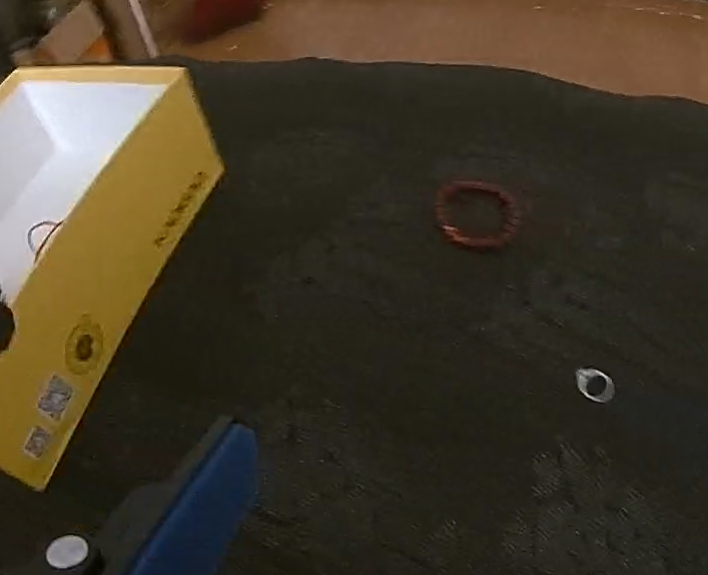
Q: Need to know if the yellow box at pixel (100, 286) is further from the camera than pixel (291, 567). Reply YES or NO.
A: YES
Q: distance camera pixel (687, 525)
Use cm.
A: approx. 28.4 cm
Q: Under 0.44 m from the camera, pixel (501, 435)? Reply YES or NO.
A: YES
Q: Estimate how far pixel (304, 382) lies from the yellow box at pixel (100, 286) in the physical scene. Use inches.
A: approx. 6.3 in
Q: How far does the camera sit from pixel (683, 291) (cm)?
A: approx. 37.0 cm
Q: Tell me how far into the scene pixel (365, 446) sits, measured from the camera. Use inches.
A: approx. 14.1 in
